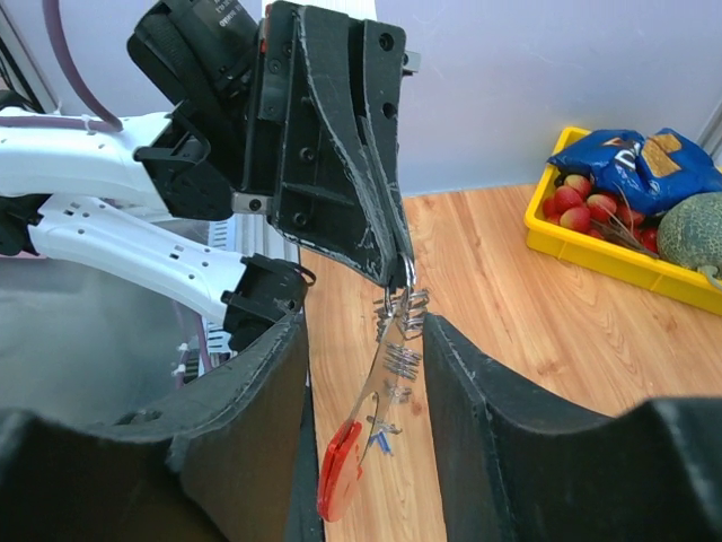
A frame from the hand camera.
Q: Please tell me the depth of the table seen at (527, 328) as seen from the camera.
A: Depth: 61.1 centimeters.
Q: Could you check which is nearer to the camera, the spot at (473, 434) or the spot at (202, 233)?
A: That would be the spot at (473, 434).
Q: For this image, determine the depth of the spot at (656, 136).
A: Somewhere near 66.5 centimeters.
